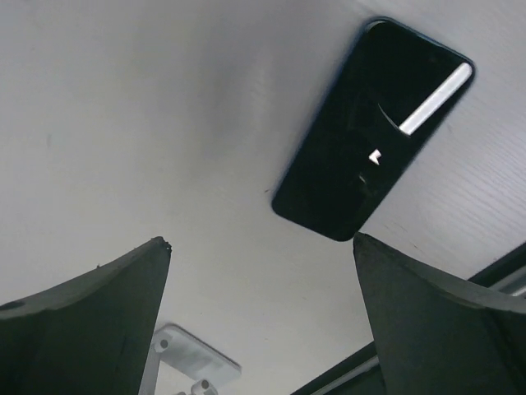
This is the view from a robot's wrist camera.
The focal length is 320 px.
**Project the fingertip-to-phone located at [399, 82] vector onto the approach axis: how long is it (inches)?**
3.4

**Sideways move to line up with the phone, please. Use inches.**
3.1 right

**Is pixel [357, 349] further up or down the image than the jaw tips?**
down

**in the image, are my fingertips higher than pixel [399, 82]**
no

